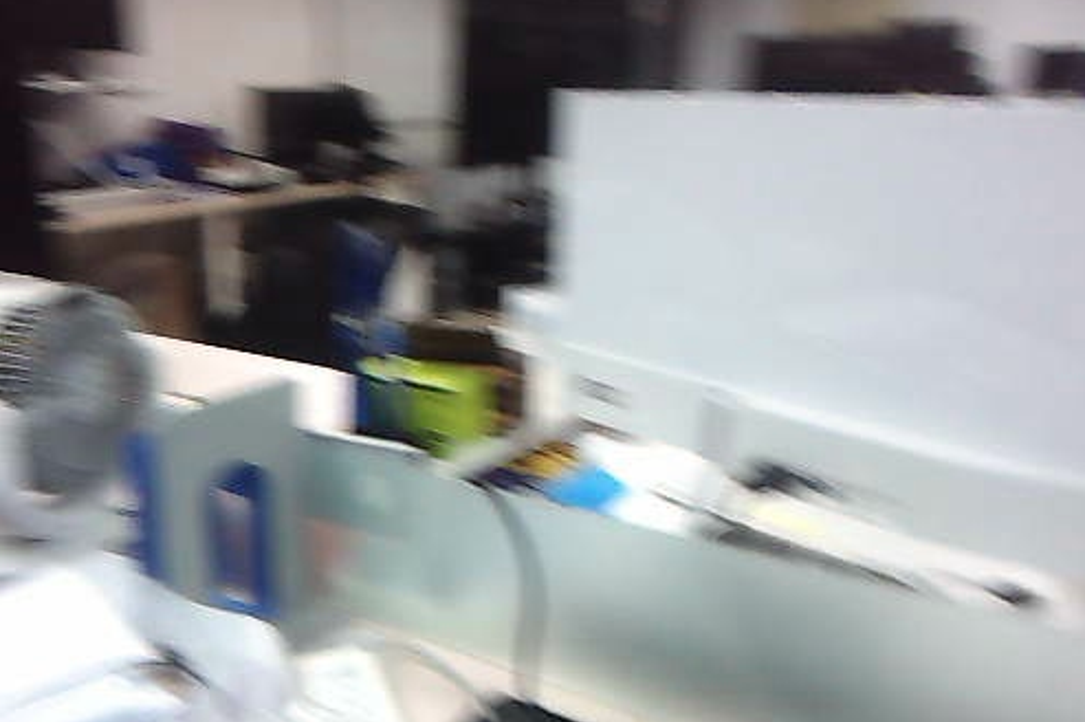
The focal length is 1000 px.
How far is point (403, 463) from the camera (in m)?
0.84
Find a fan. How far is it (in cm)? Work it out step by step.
Location: (14, 388)
Endpoints: (6, 284), (27, 563)
Size in the image = √((27 − 6)² + (563 − 284)²) = 280 px
Real size ≈ 26.3 cm
Distance from the camera = focal length × real size / size in the image = 1000 × 26.3 / 280 = 93.9 cm
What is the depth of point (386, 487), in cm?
86.6
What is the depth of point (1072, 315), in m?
0.64
